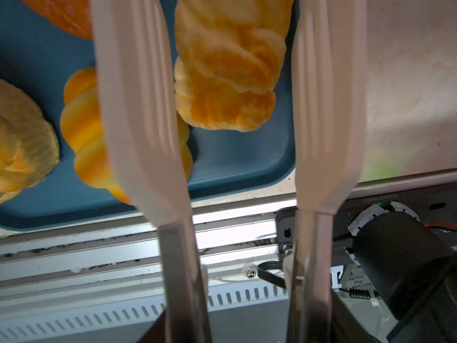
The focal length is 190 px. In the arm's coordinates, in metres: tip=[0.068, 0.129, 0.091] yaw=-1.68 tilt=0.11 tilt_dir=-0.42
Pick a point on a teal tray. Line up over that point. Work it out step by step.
Teal tray: pixel (236, 166)
Spot straight below the gripper: (247, 191)
Offset right in the image ≈ -0.010 m
Offset up in the image ≈ 0.024 m
Image right, in the arm's axes = (cos(yaw), sin(yaw)) = (cos(-1.68), sin(-1.68)) = (-0.109, -0.994)
Image up, in the arm's axes = (-sin(yaw), cos(yaw)) = (0.994, -0.109)
Move = offset right × image right + offset up × image up = -0.010 × (-0.109, -0.994) + 0.024 × (0.994, -0.109) = (0.025, 0.007) m
Target = tip + move = (0.068, 0.129) + (0.025, 0.007) = (0.093, 0.136) m
Distance to move = √(0.025² + 0.007²) = 0.026 m
Already lined up (within 0.02 m)? 0.026 ≥ 0.02, so no
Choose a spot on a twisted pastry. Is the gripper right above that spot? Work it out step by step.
Twisted pastry: pixel (227, 74)
Spot straight below the gripper: (247, 191)
Offset right in the image ≈ -0.010 m
Offset up in the image ≈ 0.086 m
Image right, in the arm's axes = (cos(yaw), sin(yaw)) = (cos(-1.68), sin(-1.68)) = (-0.109, -0.994)
Image up, in the arm's axes = (-sin(yaw), cos(yaw)) = (0.994, -0.109)
Move = offset right × image right + offset up × image up = -0.010 × (-0.109, -0.994) + 0.086 × (0.994, -0.109) = (0.087, 0.001) m
Target = tip + move = (0.068, 0.129) + (0.087, 0.001) = (0.155, 0.130) m
Distance to move = √(0.087² + 0.001²) = 0.087 m
Lined up (within 0.02 m)? 0.087 ≥ 0.02, so no
